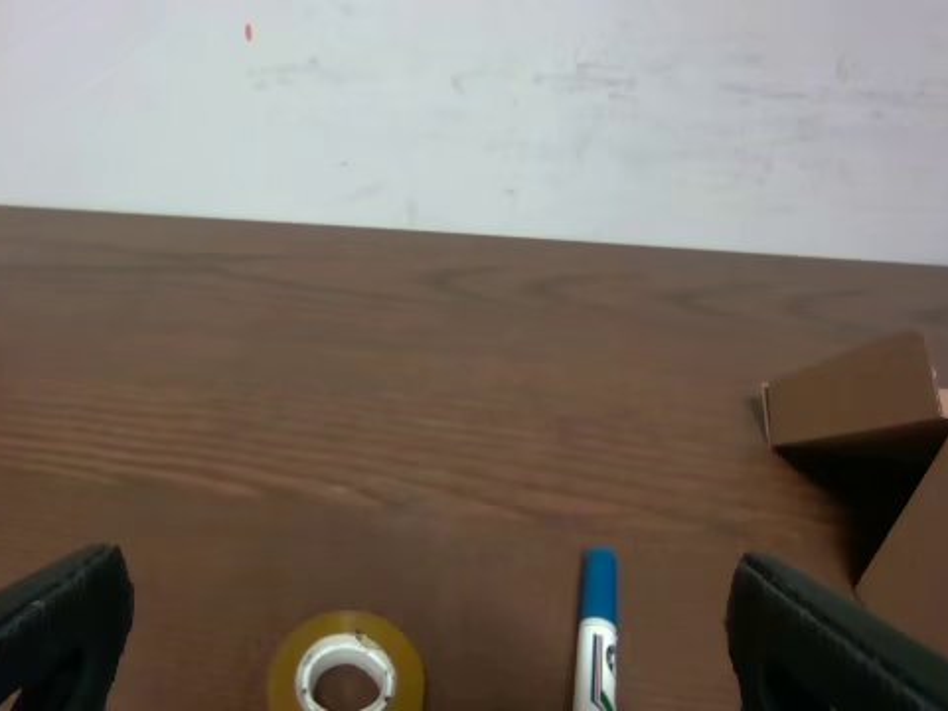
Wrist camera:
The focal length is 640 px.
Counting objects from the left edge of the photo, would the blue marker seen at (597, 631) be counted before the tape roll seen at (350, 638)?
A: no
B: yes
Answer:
A
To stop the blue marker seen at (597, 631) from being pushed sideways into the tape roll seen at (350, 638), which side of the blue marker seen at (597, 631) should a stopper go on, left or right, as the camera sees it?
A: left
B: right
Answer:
A
